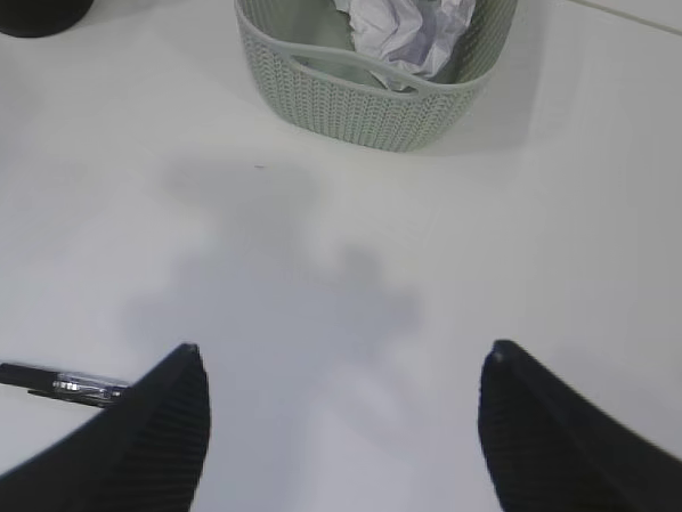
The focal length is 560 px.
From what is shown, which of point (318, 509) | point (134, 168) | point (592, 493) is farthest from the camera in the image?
point (134, 168)

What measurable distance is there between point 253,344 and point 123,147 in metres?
0.153

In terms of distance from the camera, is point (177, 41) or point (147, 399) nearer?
point (147, 399)

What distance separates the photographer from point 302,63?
0.317 m

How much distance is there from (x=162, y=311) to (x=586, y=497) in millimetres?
283

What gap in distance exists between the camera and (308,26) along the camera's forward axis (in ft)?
1.308

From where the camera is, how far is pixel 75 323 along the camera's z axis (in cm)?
31.7

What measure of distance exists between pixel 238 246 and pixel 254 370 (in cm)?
7.5

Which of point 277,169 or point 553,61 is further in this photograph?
point 553,61

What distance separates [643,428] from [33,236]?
0.369m

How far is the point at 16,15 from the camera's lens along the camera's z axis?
363 mm

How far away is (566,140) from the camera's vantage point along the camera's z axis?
1.279 feet

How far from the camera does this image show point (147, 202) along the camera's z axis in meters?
0.345

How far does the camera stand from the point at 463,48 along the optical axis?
1.233 feet

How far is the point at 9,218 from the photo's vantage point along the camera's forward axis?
1.097 ft

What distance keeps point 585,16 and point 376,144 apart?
0.698ft

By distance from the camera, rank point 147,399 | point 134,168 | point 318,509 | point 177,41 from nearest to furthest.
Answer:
1. point 147,399
2. point 318,509
3. point 134,168
4. point 177,41

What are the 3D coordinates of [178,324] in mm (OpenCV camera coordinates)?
(-92, 39, 321)

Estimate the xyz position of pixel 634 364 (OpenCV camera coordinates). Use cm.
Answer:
(17.5, 6.4, 33.6)

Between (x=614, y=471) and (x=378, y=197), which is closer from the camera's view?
(x=614, y=471)

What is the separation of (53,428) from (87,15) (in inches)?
10.80

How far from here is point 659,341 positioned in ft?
1.123

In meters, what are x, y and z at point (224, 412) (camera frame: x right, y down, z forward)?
(-0.063, 0.084, 0.307)
